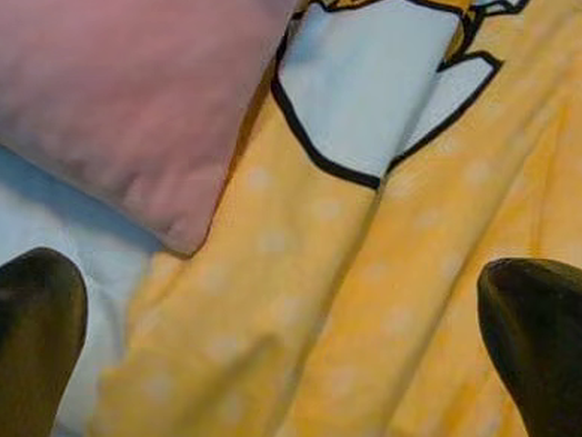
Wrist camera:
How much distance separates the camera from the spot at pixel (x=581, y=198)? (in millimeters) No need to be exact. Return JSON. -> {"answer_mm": 265}
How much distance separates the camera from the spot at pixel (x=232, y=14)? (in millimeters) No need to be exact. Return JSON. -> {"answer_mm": 258}
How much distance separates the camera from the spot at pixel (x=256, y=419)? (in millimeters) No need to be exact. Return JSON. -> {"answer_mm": 230}
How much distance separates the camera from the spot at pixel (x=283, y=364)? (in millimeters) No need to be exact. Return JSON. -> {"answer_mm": 232}
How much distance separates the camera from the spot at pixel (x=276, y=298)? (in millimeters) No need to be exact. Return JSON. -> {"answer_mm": 240}
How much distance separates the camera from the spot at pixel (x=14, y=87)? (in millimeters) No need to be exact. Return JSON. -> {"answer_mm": 234}
